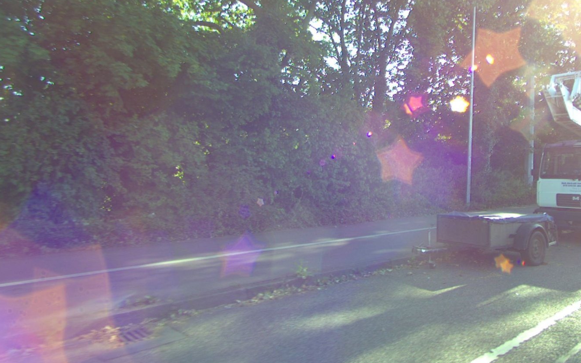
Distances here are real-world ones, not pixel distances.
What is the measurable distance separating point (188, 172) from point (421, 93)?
1887 centimetres

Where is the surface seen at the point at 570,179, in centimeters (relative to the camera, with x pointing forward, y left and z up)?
(1037, -674, 5)

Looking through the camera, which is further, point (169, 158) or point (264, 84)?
point (264, 84)

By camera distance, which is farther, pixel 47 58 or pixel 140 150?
pixel 140 150

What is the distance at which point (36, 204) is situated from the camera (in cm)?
703

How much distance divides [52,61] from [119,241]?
371 cm

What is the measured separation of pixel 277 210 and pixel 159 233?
2.95 meters

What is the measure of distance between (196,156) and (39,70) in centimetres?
333

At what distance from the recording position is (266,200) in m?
10.6

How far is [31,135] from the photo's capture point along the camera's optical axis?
708 cm

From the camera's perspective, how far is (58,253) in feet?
22.3

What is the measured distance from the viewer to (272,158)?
34.2 feet

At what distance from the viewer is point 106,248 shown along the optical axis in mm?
7264

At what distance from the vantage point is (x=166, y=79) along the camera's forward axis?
9431mm

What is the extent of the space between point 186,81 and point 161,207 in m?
2.55

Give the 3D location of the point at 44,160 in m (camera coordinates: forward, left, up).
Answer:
(7.29, 4.16, 0.34)

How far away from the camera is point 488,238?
7219mm

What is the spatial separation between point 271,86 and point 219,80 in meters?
1.46

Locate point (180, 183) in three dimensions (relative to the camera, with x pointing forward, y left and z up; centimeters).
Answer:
(929, 237, -3)

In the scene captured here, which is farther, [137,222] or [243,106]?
[243,106]

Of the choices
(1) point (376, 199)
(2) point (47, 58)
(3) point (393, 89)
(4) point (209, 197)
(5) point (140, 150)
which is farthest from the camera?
(3) point (393, 89)

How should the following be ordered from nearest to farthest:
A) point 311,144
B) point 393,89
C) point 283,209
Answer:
point 283,209, point 311,144, point 393,89

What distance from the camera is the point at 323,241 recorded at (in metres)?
8.71
